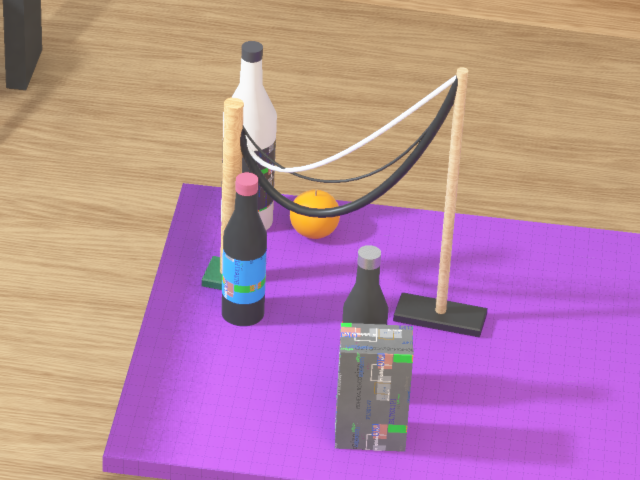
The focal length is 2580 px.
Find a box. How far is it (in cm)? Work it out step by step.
Pixel: (373, 387)
Opposite edges: (337, 385), (410, 389)
Apparent size = sqrt((410 - 337)**2 + (389 - 385)**2) = 73 px
Real size ~ 9.4 cm
Depth = focal length * real size / apparent size = 2580 * 9.4 / 73 = 332.2 cm
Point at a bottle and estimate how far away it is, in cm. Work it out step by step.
Pixel: (244, 257)
Opposite edges: (223, 249), (266, 250)
Apparent size = sqrt((266 - 223)**2 + (250 - 249)**2) = 43 px
Real size ~ 5.9 cm
Depth = focal length * real size / apparent size = 2580 * 5.9 / 43 = 354.0 cm
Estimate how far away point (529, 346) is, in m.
3.567
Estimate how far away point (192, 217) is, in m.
3.770
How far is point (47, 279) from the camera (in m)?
4.849
